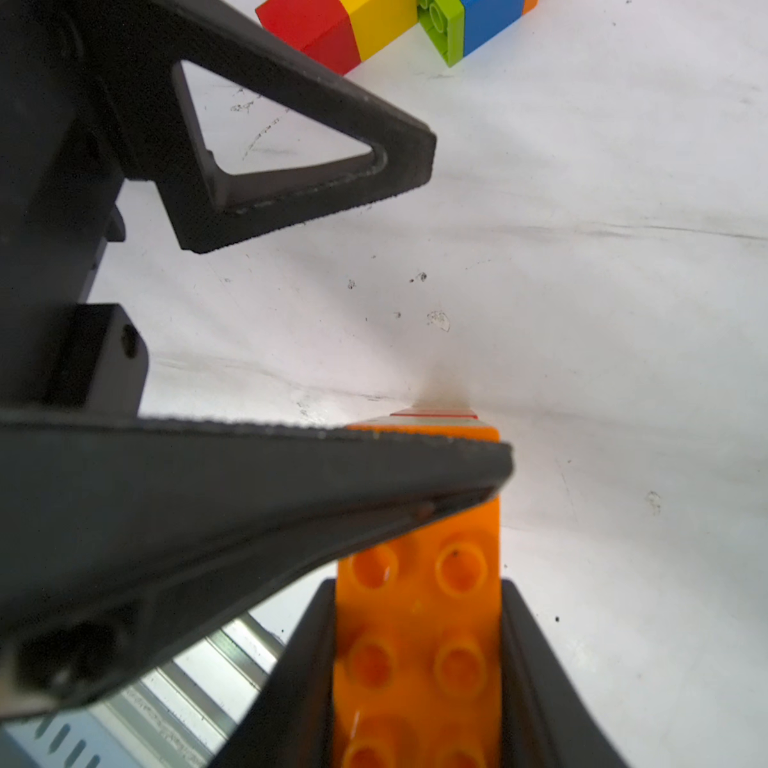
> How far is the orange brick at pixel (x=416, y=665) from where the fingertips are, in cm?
2.1
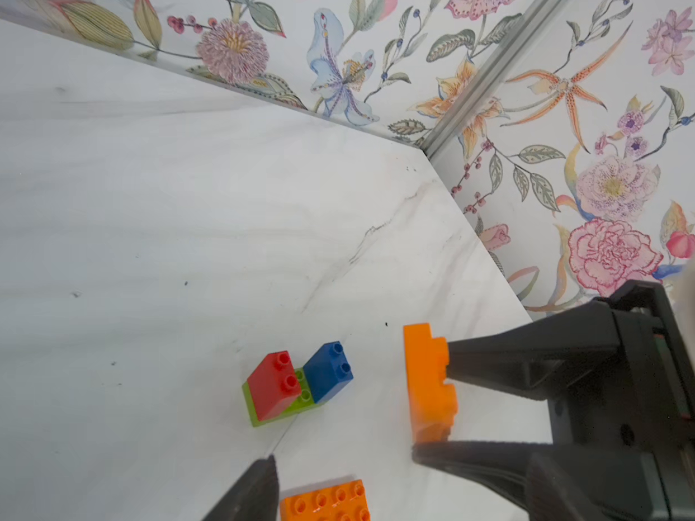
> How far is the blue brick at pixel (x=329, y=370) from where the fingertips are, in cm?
20.6
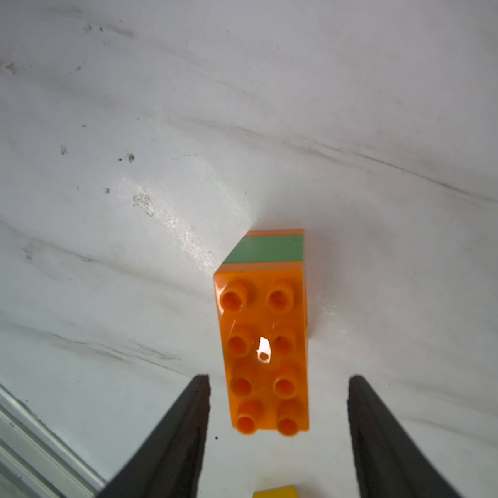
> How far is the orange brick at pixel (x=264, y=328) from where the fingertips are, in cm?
2.2
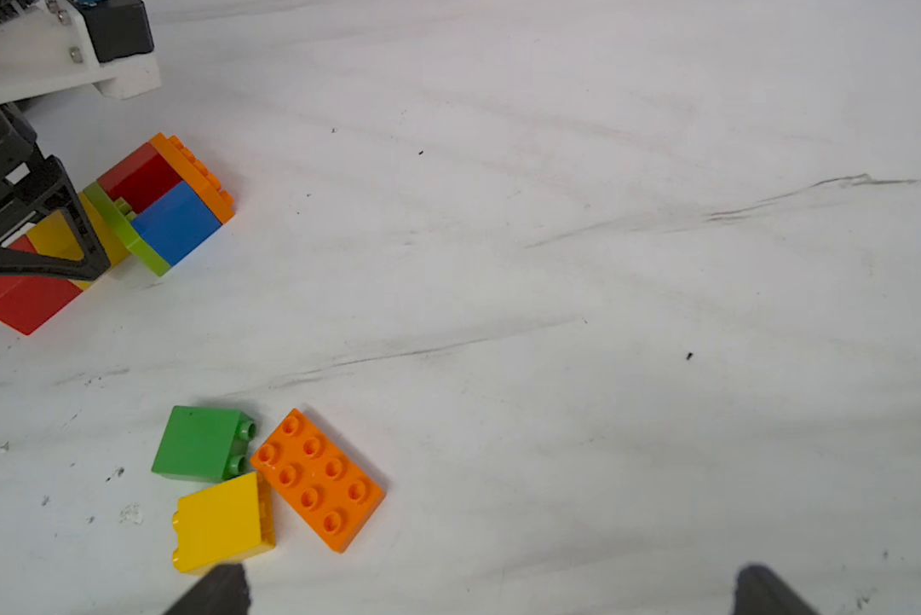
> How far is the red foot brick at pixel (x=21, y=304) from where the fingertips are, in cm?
36.4
